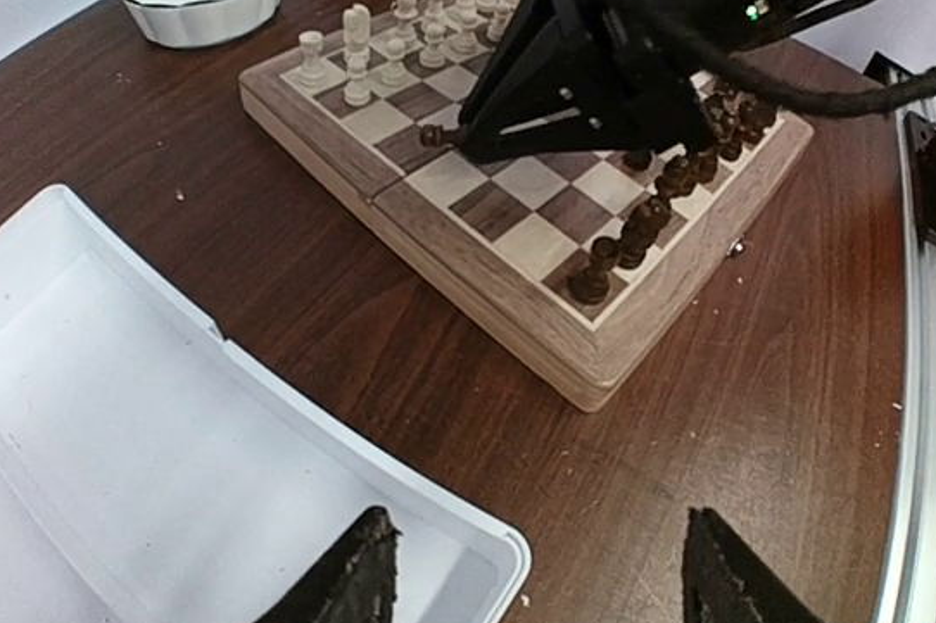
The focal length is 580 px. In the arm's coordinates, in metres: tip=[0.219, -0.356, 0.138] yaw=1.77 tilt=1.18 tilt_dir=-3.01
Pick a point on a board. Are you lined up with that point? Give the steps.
Board: at (498, 233)
Spot straight below the gripper: (493, 599)
Error right in the image ≈ -0.005 m
Error up in the image ≈ 0.163 m
Image right, in the arm's axes = (cos(yaw), sin(yaw)) = (cos(1.77), sin(1.77)) = (-0.198, 0.980)
Image up, in the arm's axes = (-sin(yaw), cos(yaw)) = (-0.980, -0.198)
Move = error right · image right + error up · image up = -0.005 · (-0.198, 0.980) + 0.163 · (-0.980, -0.198) = (-0.159, -0.037) m
New position = tip + move = (0.219, -0.356) + (-0.159, -0.037) = (0.060, -0.393) m
Length of the move = √((-0.159)² + (-0.037)²) = 0.163 m
Lined up (within 0.02 m)? 0.163 ≥ 0.02, so no
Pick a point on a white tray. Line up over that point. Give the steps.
White tray: at (158, 487)
Spot straight below the gripper: (493, 599)
Error right in the image ≈ -0.133 m
Error up in the image ≈ 0.027 m
Image right, in the arm's axes = (cos(yaw), sin(yaw)) = (cos(1.77), sin(1.77)) = (-0.198, 0.980)
Image up, in the arm's axes = (-sin(yaw), cos(yaw)) = (-0.980, -0.198)
Move = error right · image right + error up · image up = -0.133 · (-0.198, 0.980) + 0.027 · (-0.980, -0.198) = (0.000, -0.136) m
New position = tip + move = (0.219, -0.356) + (0.000, -0.136) = (0.219, -0.492) m
Length of the move = √(0.000² + (-0.136)²) = 0.136 m
Lined up already (within 0.02 m)? 0.136 ≥ 0.02, so no
